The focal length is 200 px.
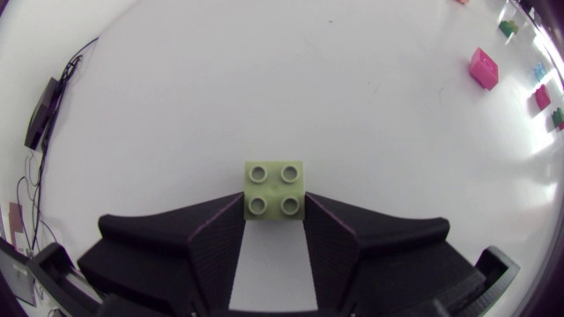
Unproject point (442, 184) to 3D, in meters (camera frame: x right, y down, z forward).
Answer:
(0.116, 0.028, 0.099)

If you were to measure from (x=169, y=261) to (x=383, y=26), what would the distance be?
0.23 m

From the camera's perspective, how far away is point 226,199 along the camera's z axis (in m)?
0.08

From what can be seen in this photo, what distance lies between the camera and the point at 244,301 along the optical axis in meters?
0.10

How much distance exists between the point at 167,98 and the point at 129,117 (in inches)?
2.20

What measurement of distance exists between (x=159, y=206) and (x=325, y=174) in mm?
125

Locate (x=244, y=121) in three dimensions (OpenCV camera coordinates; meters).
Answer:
(-0.021, -0.016, 0.141)

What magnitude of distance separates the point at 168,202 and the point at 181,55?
15.3 centimetres

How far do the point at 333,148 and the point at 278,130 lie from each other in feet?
0.13

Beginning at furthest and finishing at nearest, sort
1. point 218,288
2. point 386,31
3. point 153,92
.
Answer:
point 153,92 > point 386,31 > point 218,288

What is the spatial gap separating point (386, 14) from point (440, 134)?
0.462 ft

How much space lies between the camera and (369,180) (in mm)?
112

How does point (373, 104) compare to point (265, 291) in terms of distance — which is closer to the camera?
point (265, 291)

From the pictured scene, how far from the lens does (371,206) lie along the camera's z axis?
0.11m

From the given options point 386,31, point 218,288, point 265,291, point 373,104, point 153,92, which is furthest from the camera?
point 153,92

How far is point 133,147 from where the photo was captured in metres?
0.16

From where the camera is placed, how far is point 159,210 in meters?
0.13

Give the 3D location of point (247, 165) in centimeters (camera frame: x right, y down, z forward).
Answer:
(-1.4, 1.1, 10.1)

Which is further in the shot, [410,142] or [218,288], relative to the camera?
[410,142]

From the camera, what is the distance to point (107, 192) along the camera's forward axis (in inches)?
5.82

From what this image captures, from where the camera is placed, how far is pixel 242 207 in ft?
0.30

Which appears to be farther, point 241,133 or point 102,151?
point 102,151

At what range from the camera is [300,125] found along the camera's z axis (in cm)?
13.2
